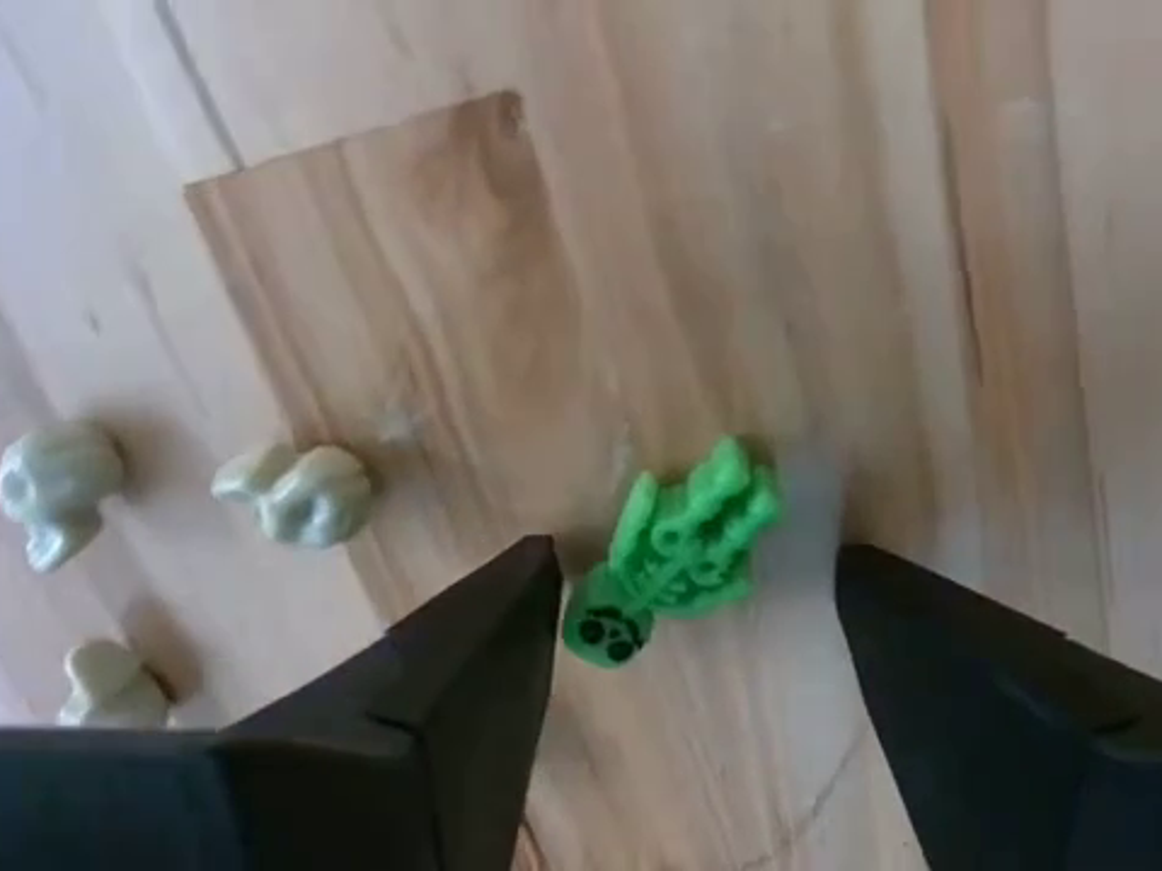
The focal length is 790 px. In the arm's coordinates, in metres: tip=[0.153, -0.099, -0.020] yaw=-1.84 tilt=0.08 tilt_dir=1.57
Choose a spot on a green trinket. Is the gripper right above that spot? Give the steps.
Green trinket: pixel (674, 545)
Where the gripper would land: (719, 578)
Error right in the picture ≈ -0.006 m
Error up in the picture ≈ 0.009 m
Picture right, in the arm's axes = (cos(yaw), sin(yaw)) = (cos(-1.84), sin(-1.84)) = (-0.266, -0.964)
Picture up, in the arm's axes = (-sin(yaw), cos(yaw)) = (0.964, -0.266)
Move = error right × picture right + error up × picture up = -0.006 × (-0.266, -0.964) + 0.009 × (0.964, -0.266) = (0.010, 0.003) m
Target = tip + move = (0.153, -0.099) + (0.010, 0.003) = (0.163, -0.096) m
Distance to move = √(0.010² + 0.003²) = 0.010 m
Lined up (within 0.02 m)? 0.010 < 0.02, so yes
